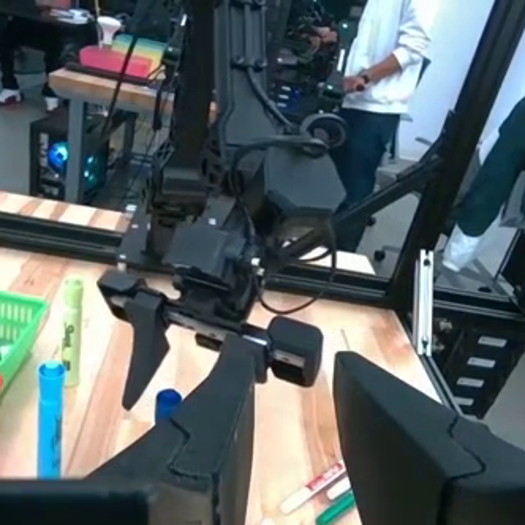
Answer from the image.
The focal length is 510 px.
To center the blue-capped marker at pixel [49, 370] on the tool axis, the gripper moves 15.2 centimetres left and 12.0 centimetres down.
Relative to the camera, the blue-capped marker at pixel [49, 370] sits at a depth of 35.7 centimetres.
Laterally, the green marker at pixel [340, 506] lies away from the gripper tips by 6.6 centimetres right.
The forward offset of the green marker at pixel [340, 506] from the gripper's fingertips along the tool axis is 25.5 centimetres.
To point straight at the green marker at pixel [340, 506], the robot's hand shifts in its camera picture down.
